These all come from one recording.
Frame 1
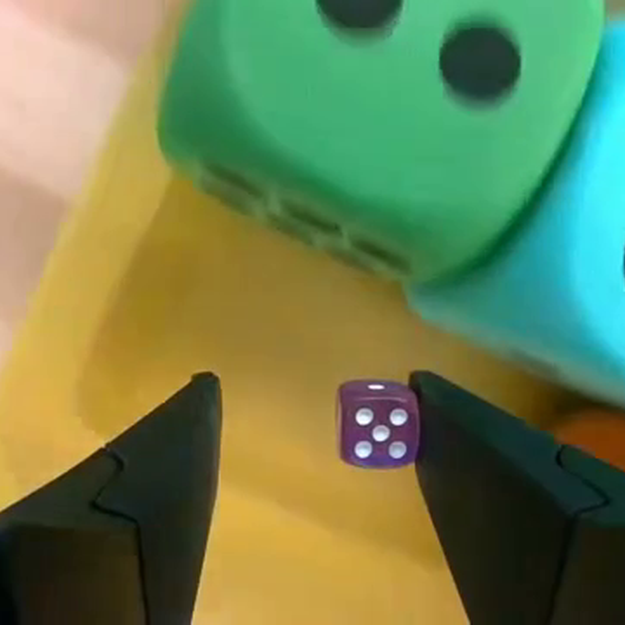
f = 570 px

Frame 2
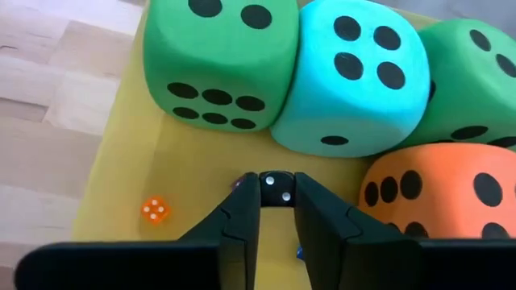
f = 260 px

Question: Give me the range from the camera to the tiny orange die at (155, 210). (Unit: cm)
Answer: About 16.4 cm.

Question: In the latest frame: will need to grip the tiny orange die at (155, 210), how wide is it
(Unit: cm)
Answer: 1.6 cm or so.

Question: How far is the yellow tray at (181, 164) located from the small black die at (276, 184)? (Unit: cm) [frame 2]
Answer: 10.5 cm

